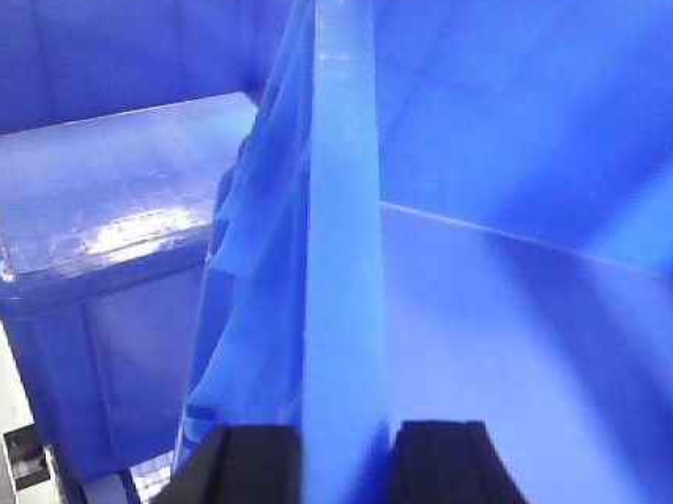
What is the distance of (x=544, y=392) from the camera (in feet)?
1.127

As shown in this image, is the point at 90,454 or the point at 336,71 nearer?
the point at 336,71

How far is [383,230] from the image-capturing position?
371 millimetres

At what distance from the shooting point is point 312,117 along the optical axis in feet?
0.556

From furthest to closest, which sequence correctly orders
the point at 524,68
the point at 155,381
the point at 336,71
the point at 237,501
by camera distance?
the point at 155,381, the point at 524,68, the point at 336,71, the point at 237,501

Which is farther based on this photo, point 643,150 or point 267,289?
point 643,150

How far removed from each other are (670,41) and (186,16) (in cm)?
57.6

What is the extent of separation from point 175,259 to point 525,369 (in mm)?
184

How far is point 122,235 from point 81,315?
250 millimetres

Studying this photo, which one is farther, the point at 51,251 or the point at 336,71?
the point at 51,251

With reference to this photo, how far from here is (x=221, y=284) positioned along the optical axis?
0.925 feet

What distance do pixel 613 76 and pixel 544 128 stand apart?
0.119ft

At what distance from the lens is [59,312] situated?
0.393 meters

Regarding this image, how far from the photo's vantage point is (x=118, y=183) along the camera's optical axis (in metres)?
0.703

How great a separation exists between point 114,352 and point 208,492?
14.19 inches

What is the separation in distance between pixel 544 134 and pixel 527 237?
0.077 metres

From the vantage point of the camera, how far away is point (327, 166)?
0.463 feet

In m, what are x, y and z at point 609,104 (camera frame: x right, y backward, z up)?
(0.116, -0.333, 0.063)

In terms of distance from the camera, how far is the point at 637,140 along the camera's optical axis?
35.1cm

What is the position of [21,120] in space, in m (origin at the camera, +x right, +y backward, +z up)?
(-0.307, -0.759, 0.128)

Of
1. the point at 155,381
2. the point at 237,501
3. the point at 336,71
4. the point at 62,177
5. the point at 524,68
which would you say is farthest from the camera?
the point at 62,177

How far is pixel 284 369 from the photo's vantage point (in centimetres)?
16.0

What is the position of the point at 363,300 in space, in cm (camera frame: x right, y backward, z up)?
(0.4, -12.2, -0.8)
